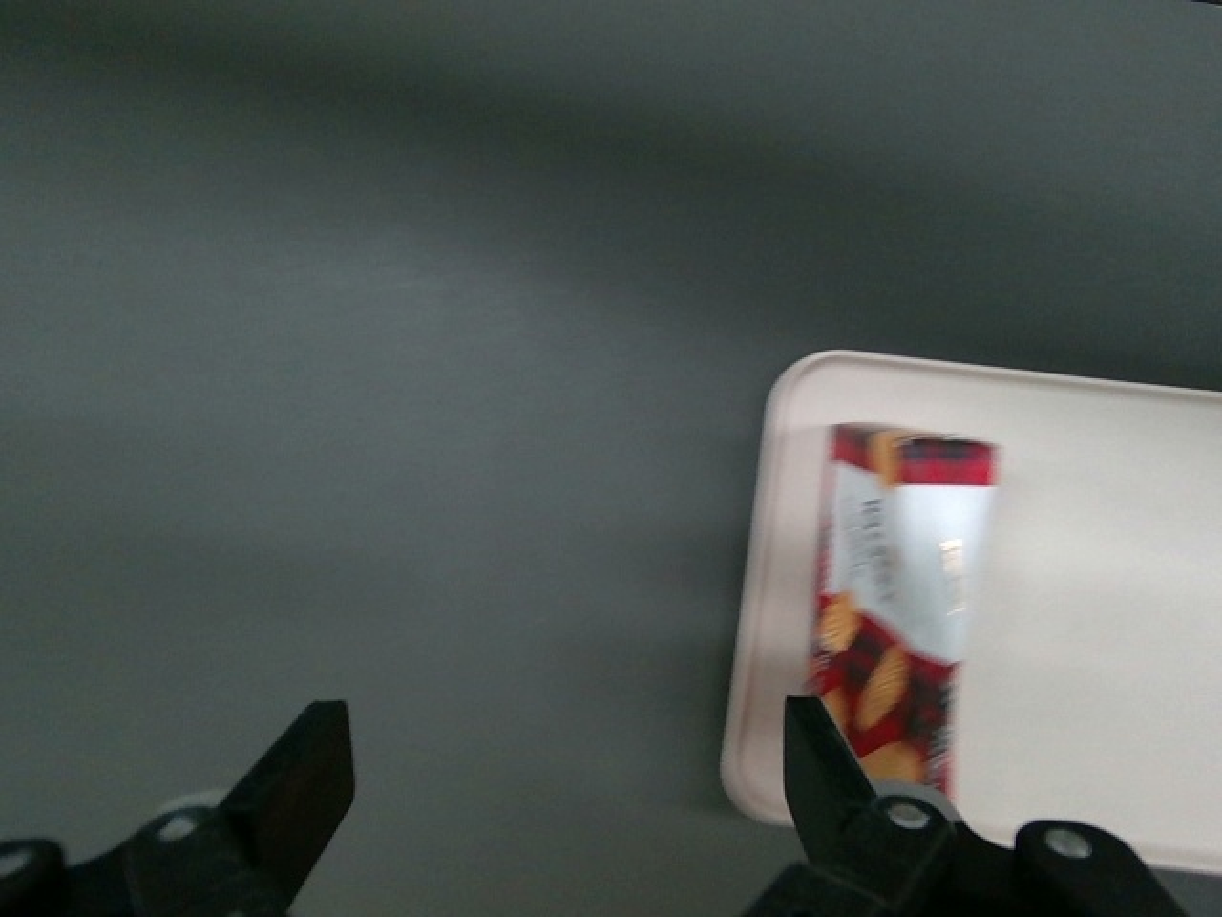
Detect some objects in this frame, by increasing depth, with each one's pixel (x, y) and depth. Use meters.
- red and white snack package: [905, 514], 0.313 m
- white plastic tray: [1091, 682], 0.417 m

